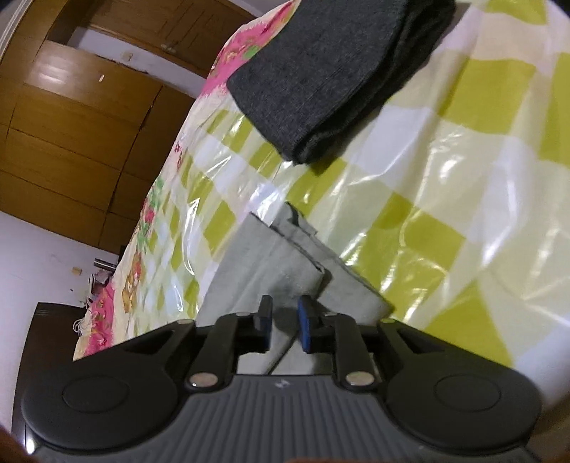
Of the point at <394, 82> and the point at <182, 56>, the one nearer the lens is the point at <394, 82>.
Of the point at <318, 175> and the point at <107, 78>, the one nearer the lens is the point at <318, 175>.
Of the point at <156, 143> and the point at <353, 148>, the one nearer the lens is the point at <353, 148>.
